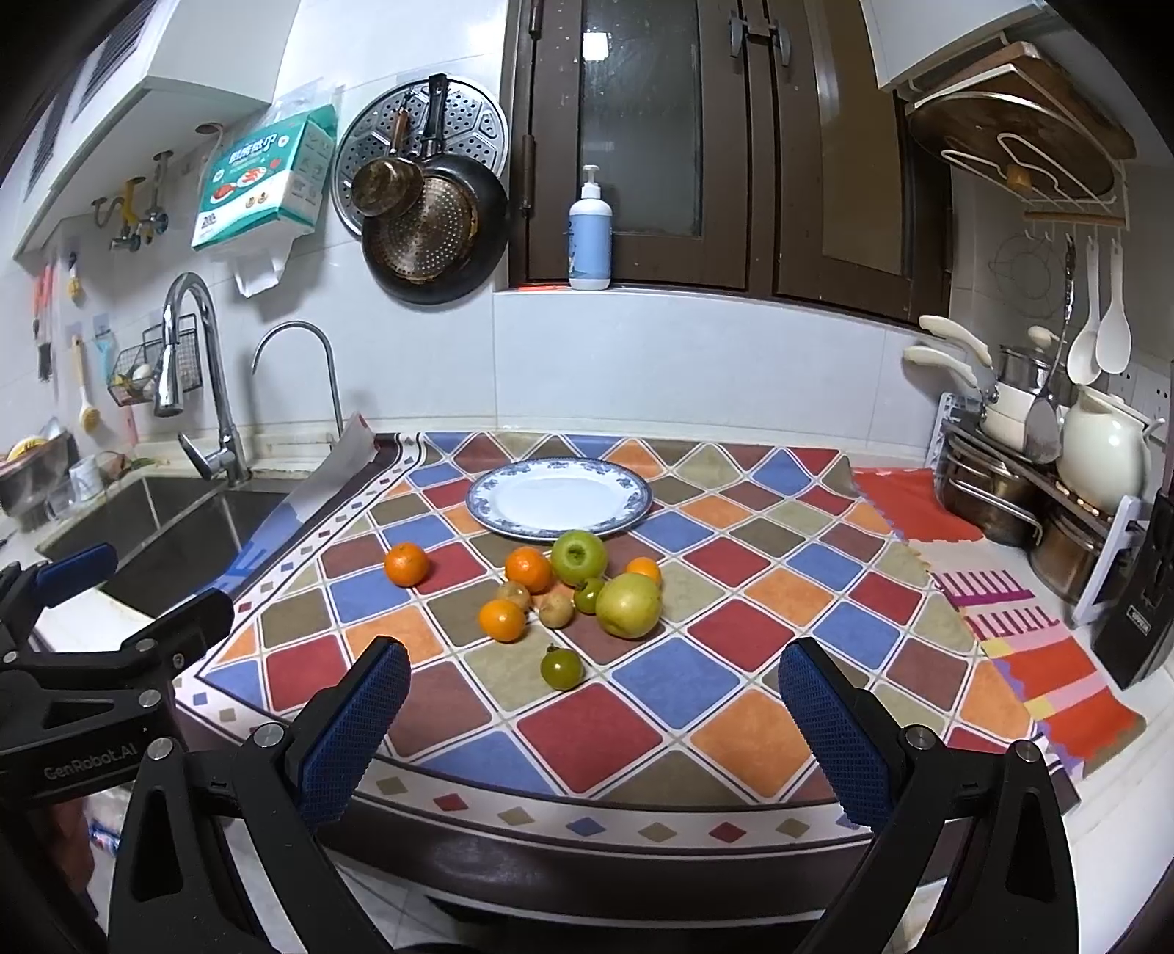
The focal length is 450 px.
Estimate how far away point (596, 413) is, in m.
0.657
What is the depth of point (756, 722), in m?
0.264
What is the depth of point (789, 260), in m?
0.584
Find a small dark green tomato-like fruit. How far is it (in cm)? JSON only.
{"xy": [563, 668], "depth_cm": 28.7}
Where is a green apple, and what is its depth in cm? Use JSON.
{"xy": [578, 556], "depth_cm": 38.2}
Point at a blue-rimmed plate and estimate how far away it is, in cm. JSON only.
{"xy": [560, 498], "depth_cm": 55.1}
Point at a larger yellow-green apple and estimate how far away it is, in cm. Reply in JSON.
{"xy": [628, 604], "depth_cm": 32.4}
